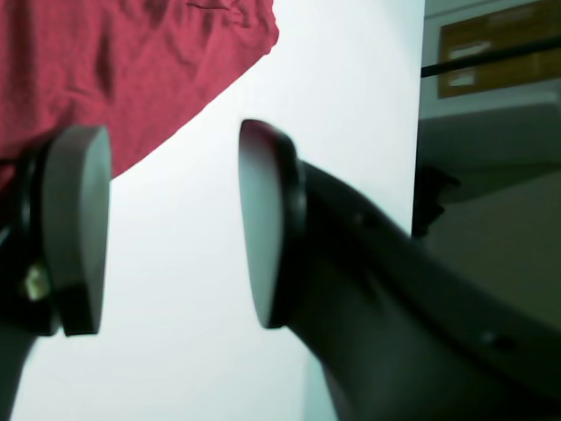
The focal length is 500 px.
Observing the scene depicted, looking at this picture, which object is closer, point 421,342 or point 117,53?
point 421,342

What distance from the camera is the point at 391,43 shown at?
70.2 centimetres

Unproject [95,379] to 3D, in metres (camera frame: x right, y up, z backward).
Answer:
(-0.100, -0.092, -0.261)

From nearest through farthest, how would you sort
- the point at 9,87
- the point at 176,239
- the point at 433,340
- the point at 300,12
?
the point at 433,340, the point at 9,87, the point at 176,239, the point at 300,12

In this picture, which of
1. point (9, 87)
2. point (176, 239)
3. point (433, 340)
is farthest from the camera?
point (176, 239)

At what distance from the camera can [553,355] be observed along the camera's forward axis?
6.1 centimetres

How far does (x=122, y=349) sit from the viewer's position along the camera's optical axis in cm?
27.8

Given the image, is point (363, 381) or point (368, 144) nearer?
point (363, 381)

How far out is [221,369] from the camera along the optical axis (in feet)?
1.187

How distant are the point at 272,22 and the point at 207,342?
0.891 feet

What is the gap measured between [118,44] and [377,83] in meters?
0.441

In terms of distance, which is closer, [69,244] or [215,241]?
[69,244]

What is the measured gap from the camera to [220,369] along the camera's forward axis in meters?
0.360

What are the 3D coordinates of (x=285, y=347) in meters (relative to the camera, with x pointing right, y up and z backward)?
(0.001, -0.115, -0.442)

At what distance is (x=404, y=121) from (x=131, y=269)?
1.810 feet

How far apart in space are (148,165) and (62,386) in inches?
5.20

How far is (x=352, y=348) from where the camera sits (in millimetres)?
81

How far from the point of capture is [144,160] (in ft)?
0.964

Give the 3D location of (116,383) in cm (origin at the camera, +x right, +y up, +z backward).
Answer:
(-9.2, -9.7, -27.4)

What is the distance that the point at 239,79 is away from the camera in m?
0.385

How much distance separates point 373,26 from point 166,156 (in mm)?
435

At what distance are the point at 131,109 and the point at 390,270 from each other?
0.800ft

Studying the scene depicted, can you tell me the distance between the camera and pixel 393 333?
71 mm
